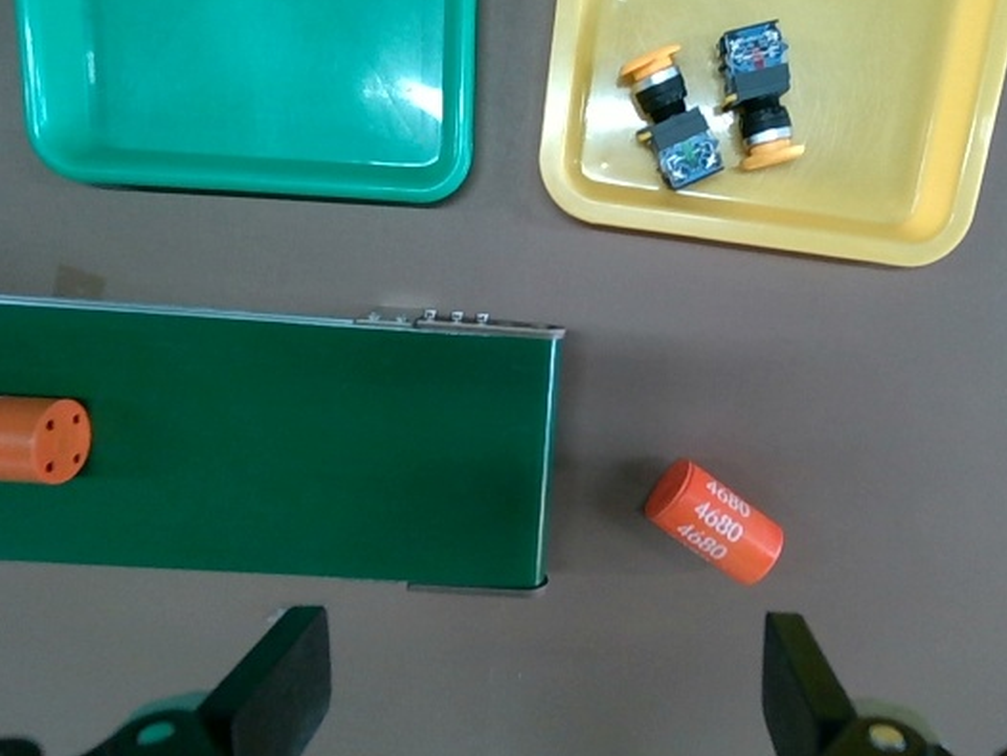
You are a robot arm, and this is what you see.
- Would the green tray near [288, 444] be on the right or left hand side of a person looking over the camera's shoulder?
- Left.
- One statement says the green tray near [288, 444] is right of the image centre; another says it is left. Which should be rejected, the first or the second?
- The first.
